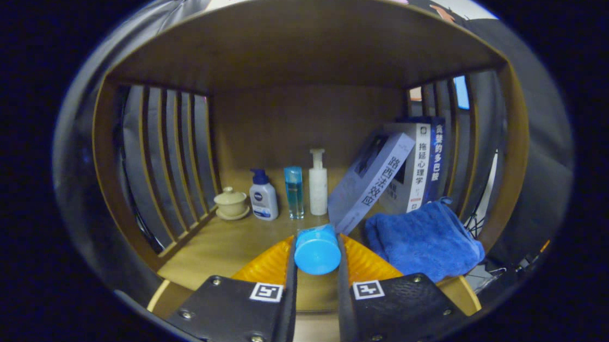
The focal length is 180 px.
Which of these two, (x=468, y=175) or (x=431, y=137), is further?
(x=431, y=137)

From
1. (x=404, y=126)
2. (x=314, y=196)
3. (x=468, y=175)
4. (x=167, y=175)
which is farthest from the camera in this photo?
(x=314, y=196)

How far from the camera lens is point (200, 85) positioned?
0.30m

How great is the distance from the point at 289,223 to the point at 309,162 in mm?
183

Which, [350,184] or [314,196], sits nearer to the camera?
[350,184]

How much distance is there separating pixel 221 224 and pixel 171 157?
0.713ft

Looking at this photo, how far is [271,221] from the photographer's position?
41.1 cm

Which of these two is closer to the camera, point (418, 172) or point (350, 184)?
point (418, 172)

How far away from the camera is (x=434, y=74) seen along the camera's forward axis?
0.750 ft

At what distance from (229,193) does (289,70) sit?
1.146 feet

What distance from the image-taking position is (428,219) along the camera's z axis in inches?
9.65

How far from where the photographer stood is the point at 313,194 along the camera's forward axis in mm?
428

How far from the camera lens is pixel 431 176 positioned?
0.912 ft

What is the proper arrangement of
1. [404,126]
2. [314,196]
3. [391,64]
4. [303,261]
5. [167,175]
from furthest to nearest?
1. [314,196]
2. [404,126]
3. [167,175]
4. [391,64]
5. [303,261]

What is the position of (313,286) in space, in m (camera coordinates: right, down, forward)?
(0.009, 0.196, 0.211)

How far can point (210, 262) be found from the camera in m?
0.25

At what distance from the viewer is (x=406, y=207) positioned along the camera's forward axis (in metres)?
0.31

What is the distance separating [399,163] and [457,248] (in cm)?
19.6

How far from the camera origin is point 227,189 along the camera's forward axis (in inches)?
16.72

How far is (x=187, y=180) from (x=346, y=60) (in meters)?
0.41

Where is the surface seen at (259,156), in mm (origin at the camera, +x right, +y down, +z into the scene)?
(-121, -43, 464)

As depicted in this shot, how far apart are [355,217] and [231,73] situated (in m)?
0.40

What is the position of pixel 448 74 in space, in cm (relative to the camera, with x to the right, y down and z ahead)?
(26.7, -21.1, 20.0)
